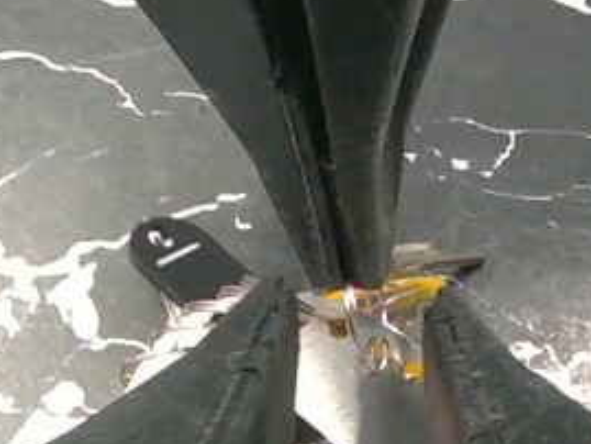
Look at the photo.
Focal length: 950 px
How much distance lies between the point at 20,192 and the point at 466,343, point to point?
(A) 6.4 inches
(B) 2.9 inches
A
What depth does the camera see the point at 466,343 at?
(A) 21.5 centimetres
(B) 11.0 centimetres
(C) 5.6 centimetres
B
